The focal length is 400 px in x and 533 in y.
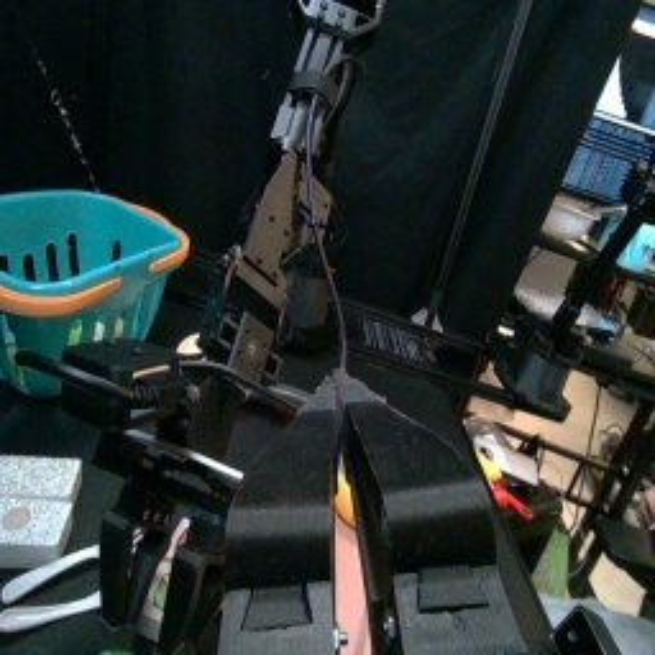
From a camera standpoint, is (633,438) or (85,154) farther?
(633,438)

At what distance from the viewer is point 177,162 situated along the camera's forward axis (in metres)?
0.83

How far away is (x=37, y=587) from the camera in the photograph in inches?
12.06

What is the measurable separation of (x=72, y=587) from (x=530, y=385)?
0.71 metres

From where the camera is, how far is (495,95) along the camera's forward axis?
0.71m

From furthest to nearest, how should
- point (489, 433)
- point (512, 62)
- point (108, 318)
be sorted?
1. point (489, 433)
2. point (512, 62)
3. point (108, 318)

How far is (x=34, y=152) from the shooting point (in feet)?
2.29

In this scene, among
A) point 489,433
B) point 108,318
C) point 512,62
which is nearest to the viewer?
point 108,318

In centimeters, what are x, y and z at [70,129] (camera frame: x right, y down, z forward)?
(-48.3, -28.3, 74.2)

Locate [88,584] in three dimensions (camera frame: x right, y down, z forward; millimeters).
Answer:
(-194, 154, 320)

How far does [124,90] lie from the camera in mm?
796

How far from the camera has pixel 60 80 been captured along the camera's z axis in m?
0.71

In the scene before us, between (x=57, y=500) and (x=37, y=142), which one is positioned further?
(x=37, y=142)

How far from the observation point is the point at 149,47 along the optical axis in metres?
0.77

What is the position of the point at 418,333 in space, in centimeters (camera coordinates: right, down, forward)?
(18.8, 0.5, 84.5)

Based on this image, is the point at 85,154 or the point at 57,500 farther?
the point at 85,154

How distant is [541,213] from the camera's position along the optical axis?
0.79m

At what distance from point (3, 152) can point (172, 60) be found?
1.025 feet

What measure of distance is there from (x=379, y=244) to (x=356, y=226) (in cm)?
5.5

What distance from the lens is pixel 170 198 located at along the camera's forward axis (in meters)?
0.85

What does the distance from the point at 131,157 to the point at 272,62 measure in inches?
13.10

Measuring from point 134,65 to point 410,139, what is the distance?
21.70 inches

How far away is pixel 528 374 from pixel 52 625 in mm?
728
